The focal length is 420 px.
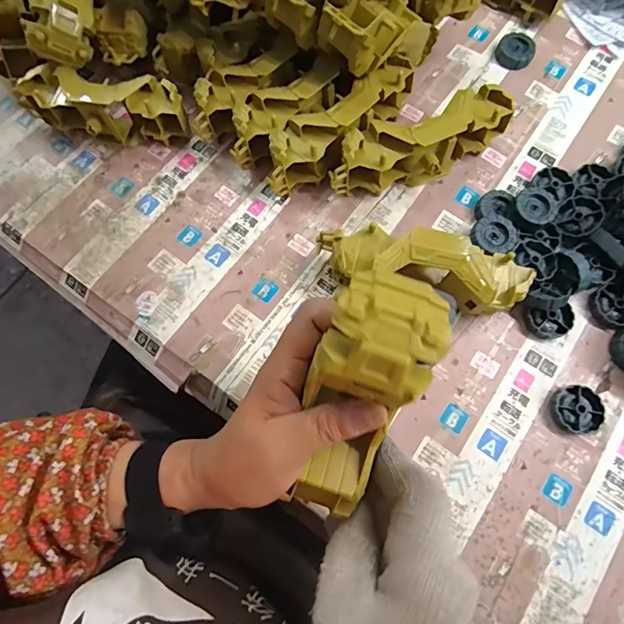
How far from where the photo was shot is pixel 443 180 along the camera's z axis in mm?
419

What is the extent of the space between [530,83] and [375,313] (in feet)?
1.360

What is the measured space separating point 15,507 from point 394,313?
241mm

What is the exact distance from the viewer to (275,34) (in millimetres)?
418

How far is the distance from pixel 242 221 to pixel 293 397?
22.8 centimetres

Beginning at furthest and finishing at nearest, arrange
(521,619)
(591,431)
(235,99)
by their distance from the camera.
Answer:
(235,99) → (591,431) → (521,619)

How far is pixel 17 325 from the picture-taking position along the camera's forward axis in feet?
3.886

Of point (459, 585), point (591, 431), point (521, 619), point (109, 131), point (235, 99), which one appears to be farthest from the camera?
point (109, 131)

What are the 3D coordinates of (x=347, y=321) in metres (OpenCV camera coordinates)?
(0.016, 0.004, 0.189)

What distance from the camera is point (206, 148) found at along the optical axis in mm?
446

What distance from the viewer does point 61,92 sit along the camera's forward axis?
0.424 m

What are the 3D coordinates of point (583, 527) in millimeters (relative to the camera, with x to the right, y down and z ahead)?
(213, 170, 331)

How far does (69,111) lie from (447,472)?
0.502 meters

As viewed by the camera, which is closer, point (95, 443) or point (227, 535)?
point (95, 443)

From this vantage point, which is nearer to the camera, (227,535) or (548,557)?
(548,557)

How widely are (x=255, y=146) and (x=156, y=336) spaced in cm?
20.6

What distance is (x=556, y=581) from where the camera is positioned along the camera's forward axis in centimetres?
32.1

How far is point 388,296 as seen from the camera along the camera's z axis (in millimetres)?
193

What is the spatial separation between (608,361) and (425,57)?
0.360 metres

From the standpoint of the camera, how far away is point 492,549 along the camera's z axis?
1.074 ft

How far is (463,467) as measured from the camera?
1.132ft

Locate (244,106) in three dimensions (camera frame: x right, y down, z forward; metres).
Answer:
(-0.064, -0.195, 0.399)

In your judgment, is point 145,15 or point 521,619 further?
point 145,15
